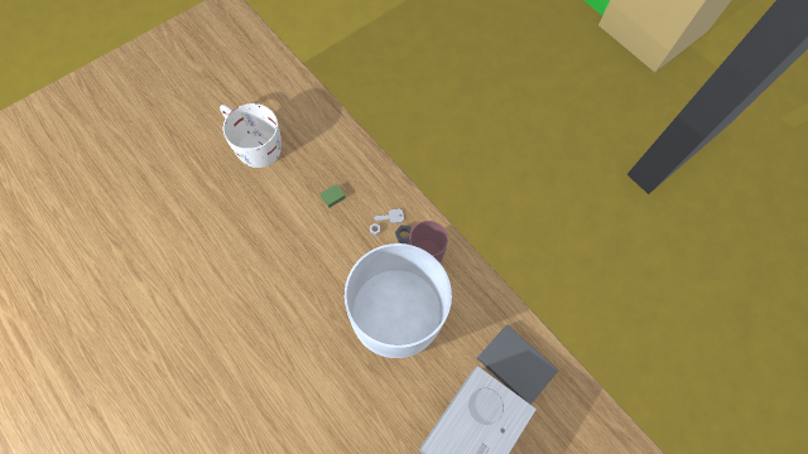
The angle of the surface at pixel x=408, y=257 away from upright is 1 deg.
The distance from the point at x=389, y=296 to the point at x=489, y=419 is 227 mm.
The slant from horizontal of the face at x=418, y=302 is 0 deg.
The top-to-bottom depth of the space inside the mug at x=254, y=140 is 67 mm.
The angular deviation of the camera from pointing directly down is 23 deg.
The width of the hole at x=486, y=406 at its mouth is 46 mm.
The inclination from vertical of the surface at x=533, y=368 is 90 deg.
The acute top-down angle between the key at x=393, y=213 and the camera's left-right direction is 8 deg.
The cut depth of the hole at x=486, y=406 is 6 mm.
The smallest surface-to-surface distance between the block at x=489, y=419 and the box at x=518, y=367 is 10 mm.
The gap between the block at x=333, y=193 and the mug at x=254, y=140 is 100 mm.
